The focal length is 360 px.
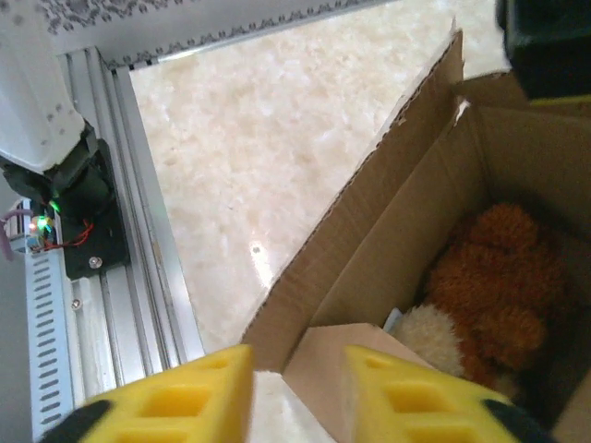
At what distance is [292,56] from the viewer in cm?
58.8

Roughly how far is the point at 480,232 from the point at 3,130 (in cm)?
38.8

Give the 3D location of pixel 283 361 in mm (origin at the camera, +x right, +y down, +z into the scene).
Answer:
(-8, 87, 231)

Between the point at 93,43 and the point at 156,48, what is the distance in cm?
10.1

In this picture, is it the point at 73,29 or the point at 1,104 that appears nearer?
the point at 1,104

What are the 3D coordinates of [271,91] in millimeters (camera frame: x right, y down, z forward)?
(-36, -203, 552)

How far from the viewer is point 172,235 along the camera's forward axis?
0.440 meters

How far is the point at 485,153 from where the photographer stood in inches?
10.78

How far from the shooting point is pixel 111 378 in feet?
1.185

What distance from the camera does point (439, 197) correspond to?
27.7 centimetres

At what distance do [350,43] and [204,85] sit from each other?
25.1 cm

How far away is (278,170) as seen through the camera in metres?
0.483

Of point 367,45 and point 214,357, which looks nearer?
point 214,357

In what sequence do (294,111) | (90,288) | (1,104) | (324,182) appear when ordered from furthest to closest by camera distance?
(294,111) → (324,182) → (90,288) → (1,104)

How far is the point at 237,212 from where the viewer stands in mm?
454

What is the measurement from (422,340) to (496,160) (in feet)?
0.485

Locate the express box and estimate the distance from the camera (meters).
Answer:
(369, 231), 0.237 meters

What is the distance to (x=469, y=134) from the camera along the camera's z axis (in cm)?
26.0
